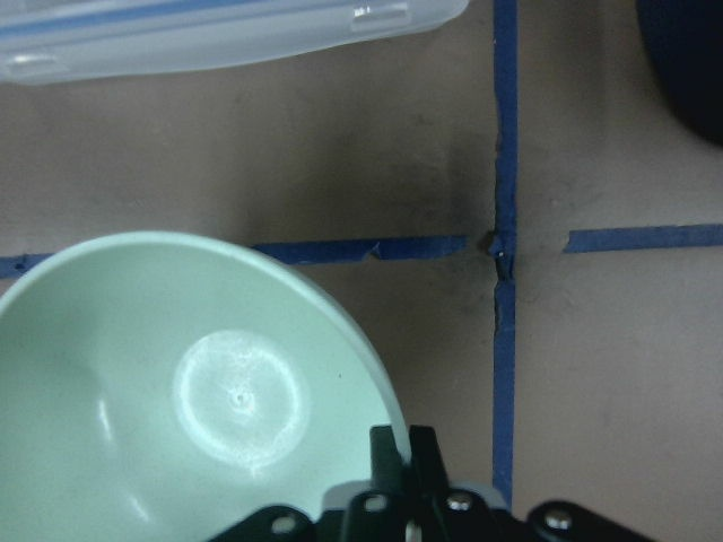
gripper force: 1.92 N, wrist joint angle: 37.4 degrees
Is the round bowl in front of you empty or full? empty
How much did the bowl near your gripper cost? I can't tell the bowl's price from the photo.
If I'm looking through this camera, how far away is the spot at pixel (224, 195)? 0.226 meters.
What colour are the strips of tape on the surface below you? The strips of tape are blue.
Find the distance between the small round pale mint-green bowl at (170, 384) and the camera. 0.199 meters.
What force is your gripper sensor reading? My gripper force sensor is reading 1.92 N.
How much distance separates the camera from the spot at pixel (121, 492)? 0.189 meters.
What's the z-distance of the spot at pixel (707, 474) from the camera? 0.257 meters.
